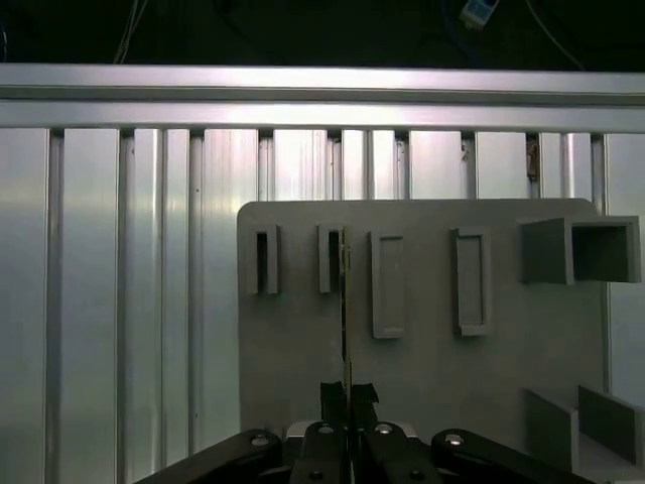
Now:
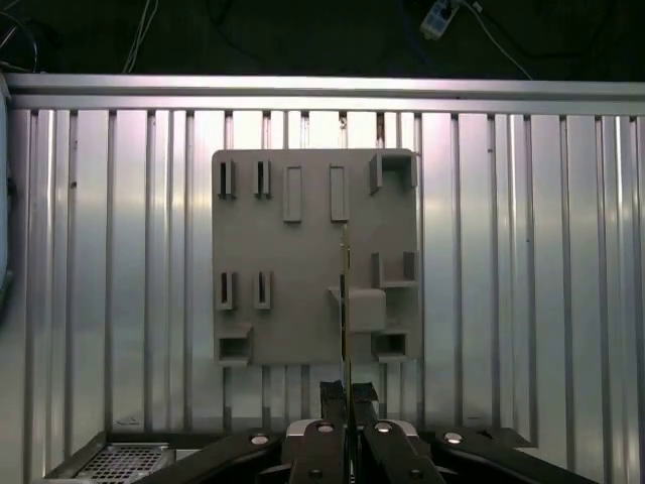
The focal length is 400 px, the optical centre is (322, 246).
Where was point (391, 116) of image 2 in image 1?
[551, 139]
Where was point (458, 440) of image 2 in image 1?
on the gripper
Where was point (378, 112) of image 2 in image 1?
[527, 132]
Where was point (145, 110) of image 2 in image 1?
[116, 129]
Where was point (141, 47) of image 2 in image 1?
[133, 36]
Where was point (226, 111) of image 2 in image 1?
[261, 129]
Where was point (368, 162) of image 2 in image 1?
[521, 225]
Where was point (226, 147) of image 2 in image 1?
[261, 196]
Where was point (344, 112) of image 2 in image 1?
[466, 132]
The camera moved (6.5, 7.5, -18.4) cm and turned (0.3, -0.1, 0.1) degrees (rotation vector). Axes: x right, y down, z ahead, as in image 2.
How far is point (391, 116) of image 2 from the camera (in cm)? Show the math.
In image 1: (551, 139)
Lens distortion: small
With the camera's turn undone = (551, 139) rotated by (-0.3, 0.1, -0.1) degrees = (551, 141)
Shift in x = 551 - 391 = 160 px
Pixels from centre = 551 - 322 = 229 px
Depth = (focal length × move right - pixels from centre × move ahead) / shift = (400 × 6.5 - 229 × (-18.4)) / 160 = (2600 - (-4213.6)) / 160 = 6813.6 / 160 = 42.6 cm
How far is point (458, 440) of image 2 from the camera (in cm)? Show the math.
In image 1: it moves with the camera, so can't triangulate
Depth by eye ≈ 10.7 cm
